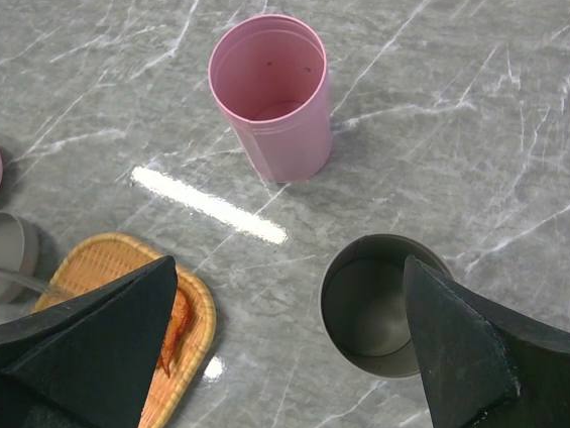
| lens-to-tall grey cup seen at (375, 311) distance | 420 millimeters |
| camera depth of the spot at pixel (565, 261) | 415 millimeters |
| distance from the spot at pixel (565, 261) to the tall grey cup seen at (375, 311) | 214 millimeters |
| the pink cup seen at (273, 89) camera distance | 460 millimeters |
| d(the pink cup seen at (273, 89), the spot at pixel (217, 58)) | 115 millimeters |
